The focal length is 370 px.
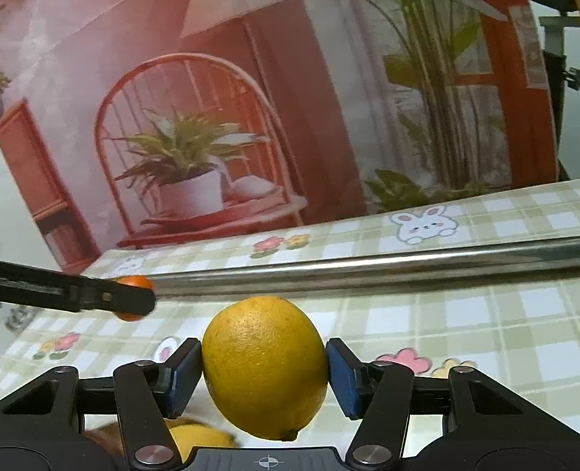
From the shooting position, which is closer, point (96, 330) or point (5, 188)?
point (96, 330)

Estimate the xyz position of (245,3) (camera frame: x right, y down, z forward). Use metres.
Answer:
(-0.068, -0.397, 0.538)

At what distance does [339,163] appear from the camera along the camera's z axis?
0.660 meters

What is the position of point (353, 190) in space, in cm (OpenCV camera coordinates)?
(11.8, -8.3, 68.0)

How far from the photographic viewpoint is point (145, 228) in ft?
2.643

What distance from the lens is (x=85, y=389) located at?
3.06 inches

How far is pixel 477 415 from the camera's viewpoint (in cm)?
6.4

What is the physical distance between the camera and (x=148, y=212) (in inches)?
30.88

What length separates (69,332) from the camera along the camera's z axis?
43.6cm

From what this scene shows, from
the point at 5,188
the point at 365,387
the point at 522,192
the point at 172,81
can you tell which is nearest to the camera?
the point at 365,387

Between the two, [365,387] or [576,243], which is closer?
[365,387]

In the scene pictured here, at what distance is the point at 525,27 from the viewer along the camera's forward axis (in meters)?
0.458

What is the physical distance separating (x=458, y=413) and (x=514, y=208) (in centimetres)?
39.1

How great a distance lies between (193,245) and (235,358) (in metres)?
0.479

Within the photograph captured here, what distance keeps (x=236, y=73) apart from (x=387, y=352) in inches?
21.00

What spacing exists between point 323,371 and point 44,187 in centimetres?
93.2

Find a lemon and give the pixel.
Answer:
(265,366)

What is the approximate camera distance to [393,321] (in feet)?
0.943
